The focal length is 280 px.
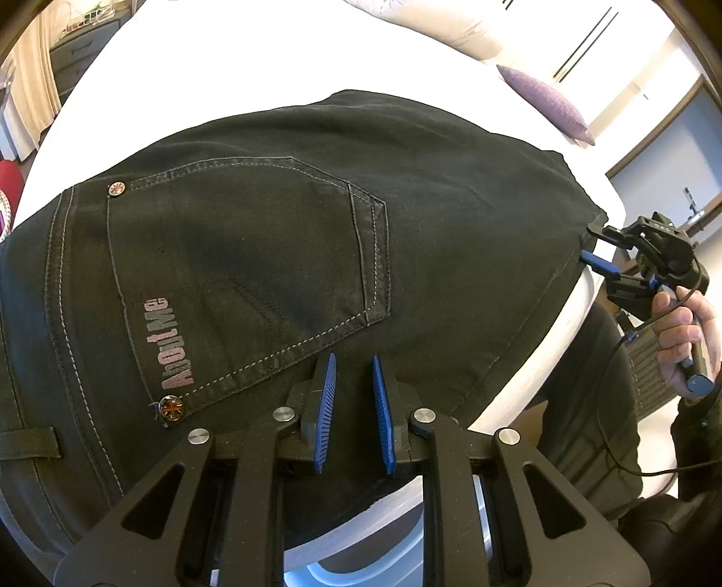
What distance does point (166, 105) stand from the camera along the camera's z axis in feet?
0.720

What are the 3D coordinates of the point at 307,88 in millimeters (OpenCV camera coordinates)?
(-63, -278, 304)

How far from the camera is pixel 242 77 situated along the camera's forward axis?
0.280m

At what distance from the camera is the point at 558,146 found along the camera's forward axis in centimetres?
70.0

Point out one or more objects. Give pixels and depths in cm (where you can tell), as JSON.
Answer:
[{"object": "white bed", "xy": [271, 59], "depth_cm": 32.7}, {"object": "back pocket", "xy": [253, 271]}]

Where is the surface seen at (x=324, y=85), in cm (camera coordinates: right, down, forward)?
(-4.3, -29.7, 32.0)

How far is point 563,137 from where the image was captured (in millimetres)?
791

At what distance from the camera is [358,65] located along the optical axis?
0.398 meters

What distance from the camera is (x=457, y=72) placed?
0.621m

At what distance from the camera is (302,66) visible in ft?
1.108

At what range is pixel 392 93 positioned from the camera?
1.223 feet
